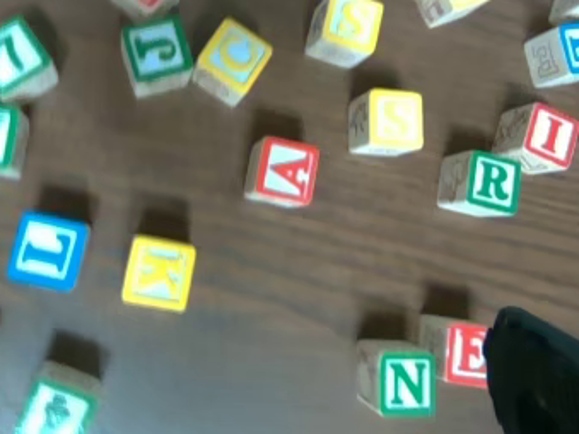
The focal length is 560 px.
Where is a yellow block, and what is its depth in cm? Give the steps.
Position in the image: (161, 257)
Edges: (126, 267), (192, 278)
Apparent span = sqrt((192 - 126)^2 + (278 - 267)^2) = 67 px
Actual span: about 3.1 cm
Distance from the camera = focal length * actual span / apparent span = 560 * 3.1 / 67 = 25.9 cm
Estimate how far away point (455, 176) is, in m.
0.306
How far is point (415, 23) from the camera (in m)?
0.336
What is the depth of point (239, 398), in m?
0.285
